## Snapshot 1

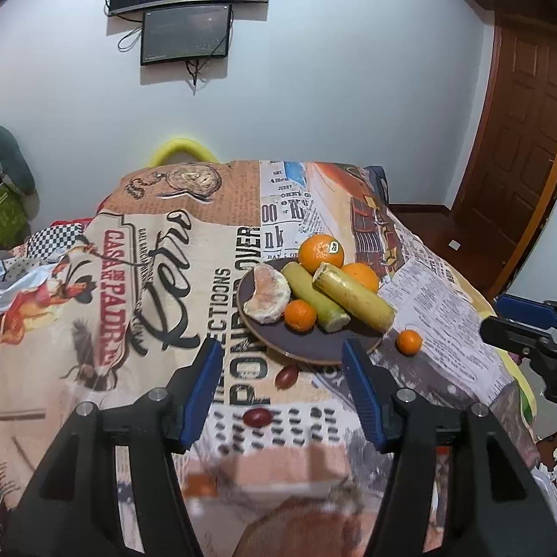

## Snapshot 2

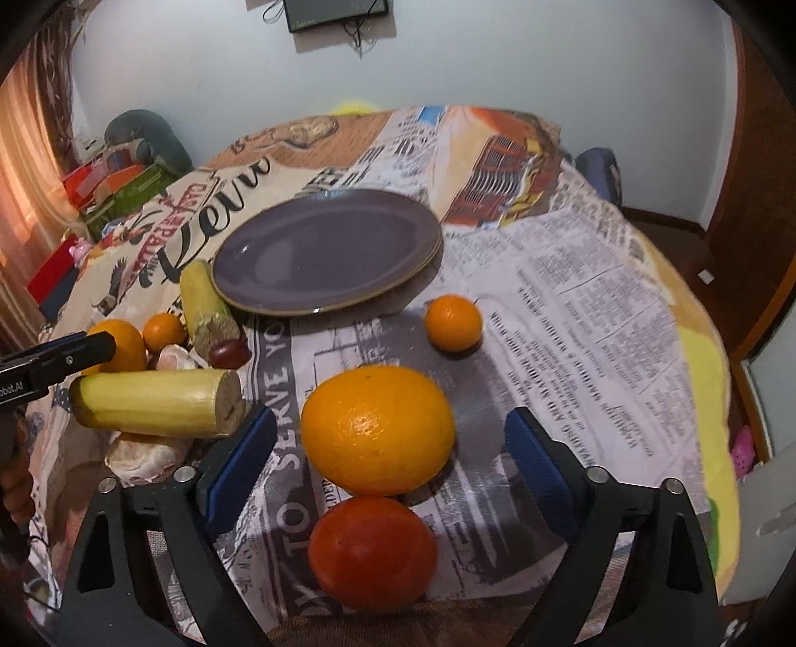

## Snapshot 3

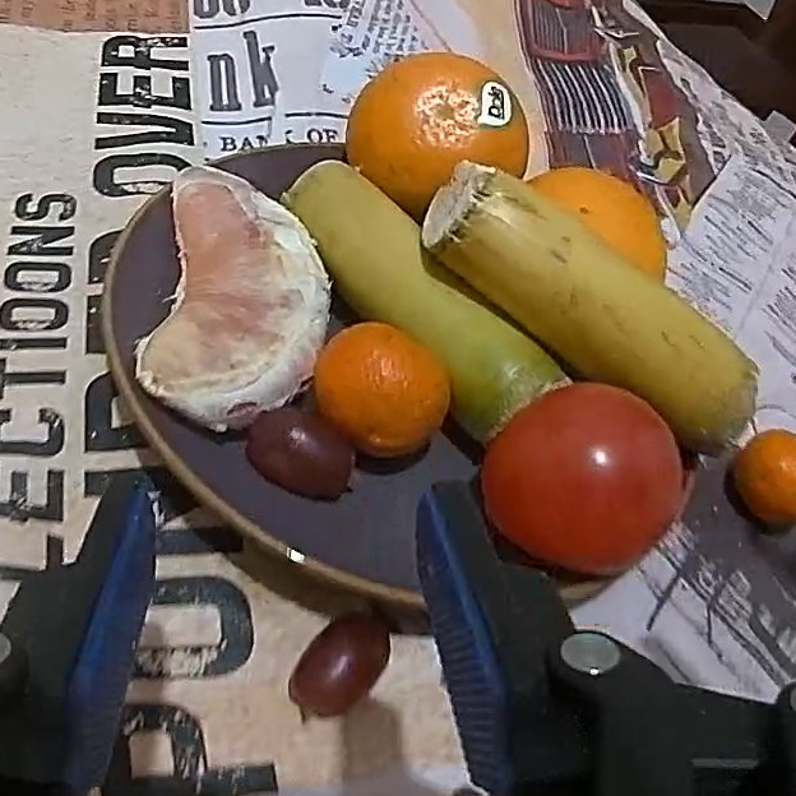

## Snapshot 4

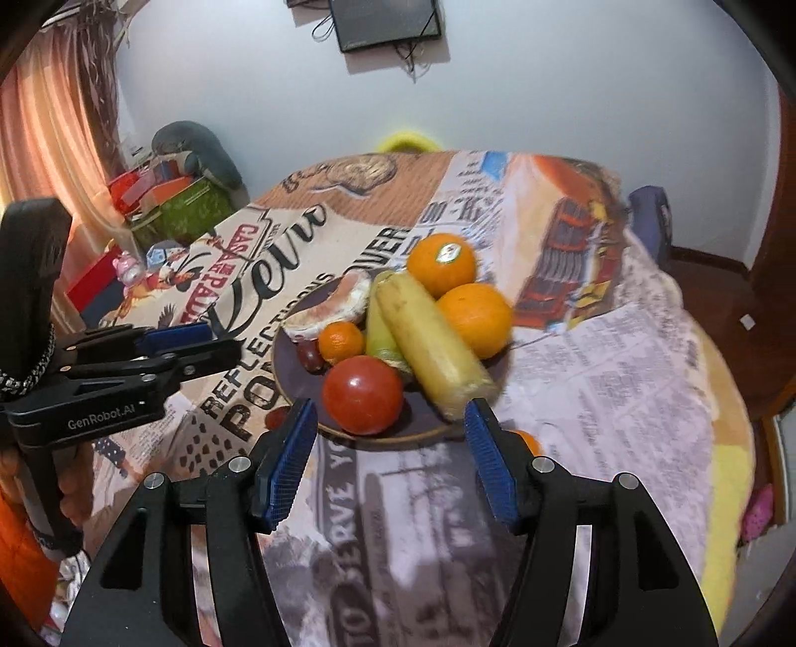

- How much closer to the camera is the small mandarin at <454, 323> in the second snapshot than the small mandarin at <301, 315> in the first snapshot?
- 0.126 m.
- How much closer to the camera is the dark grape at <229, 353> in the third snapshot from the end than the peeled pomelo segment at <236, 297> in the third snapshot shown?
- 0.044 m.
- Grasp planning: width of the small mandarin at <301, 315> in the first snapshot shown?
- 0.040 m.
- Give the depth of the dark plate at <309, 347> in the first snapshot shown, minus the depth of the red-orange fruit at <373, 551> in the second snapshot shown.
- 0.203 m.
